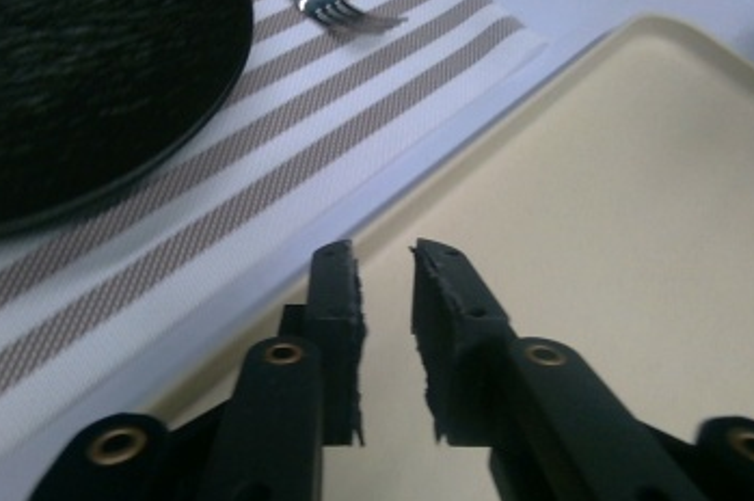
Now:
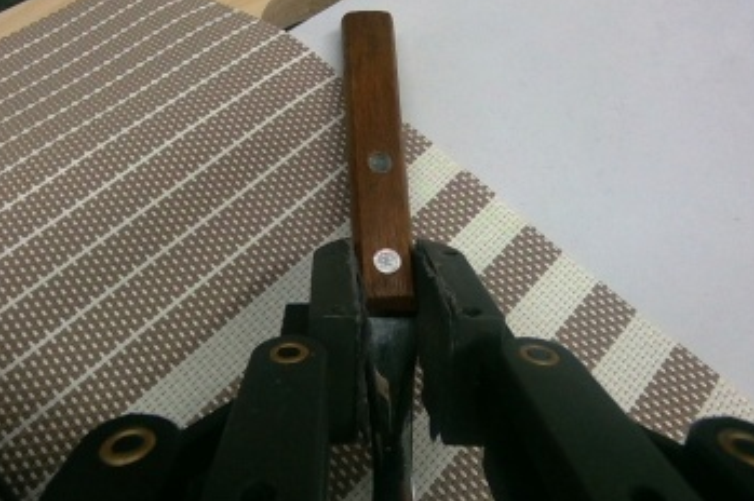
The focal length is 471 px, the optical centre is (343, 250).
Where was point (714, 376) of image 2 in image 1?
out of view
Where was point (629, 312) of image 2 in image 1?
out of view
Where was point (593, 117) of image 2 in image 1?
out of view
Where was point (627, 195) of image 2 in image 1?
out of view
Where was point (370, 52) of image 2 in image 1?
out of view
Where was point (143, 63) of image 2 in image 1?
out of view
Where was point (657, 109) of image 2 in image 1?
out of view
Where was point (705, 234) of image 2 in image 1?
out of view
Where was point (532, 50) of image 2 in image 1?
out of view
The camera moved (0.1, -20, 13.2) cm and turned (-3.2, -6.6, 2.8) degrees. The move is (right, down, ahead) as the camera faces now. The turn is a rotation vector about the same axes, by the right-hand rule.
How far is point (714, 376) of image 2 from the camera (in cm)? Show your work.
In image 1: out of view, so can't triangulate
Depth ~ 11.2 cm
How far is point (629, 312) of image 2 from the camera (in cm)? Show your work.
In image 1: out of view, so can't triangulate
Depth ~ 11.8 cm
